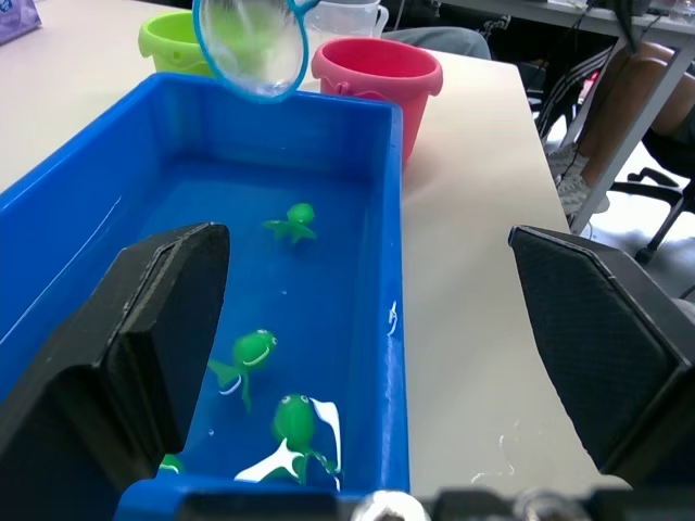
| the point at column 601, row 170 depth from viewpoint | 50.1 in |
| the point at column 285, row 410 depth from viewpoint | 7.0 in |
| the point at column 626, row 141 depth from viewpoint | 44.8 in |
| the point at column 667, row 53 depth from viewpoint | 40.3 in |
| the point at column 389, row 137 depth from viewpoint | 10.7 in |
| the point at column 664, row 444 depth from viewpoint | 2.3 in |
